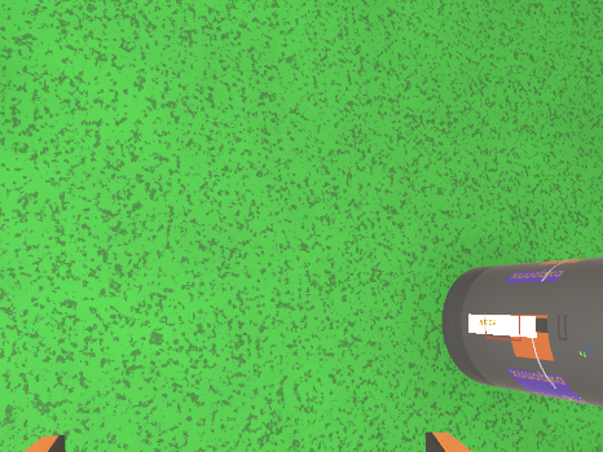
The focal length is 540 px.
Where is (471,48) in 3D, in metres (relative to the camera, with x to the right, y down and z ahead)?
(0.104, -0.110, 0.343)

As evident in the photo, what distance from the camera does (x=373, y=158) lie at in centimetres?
30.0

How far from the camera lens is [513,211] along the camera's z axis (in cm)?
33.9

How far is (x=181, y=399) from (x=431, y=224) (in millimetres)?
165

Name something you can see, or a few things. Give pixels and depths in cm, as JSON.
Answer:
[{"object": "bottle", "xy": [592, 332], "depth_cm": 22.7}]

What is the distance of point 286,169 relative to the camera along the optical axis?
0.905 ft

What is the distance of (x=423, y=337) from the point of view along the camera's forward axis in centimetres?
29.9

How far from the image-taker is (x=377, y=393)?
282 mm

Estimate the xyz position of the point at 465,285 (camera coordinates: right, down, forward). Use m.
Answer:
(0.087, 0.032, 0.302)

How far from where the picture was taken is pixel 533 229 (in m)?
0.344

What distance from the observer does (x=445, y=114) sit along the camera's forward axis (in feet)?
1.071

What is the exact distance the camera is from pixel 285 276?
26.8 cm
